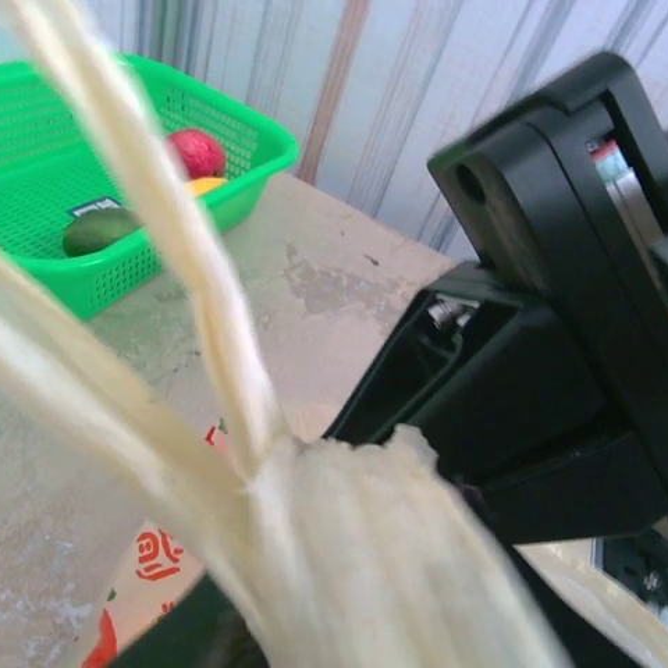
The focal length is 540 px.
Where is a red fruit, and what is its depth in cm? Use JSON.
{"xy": [202, 153], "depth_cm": 59.4}
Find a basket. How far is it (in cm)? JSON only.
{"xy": [4, 152], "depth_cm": 53.6}
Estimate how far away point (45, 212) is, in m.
0.53
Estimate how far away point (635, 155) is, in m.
0.08
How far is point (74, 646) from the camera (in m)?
0.29
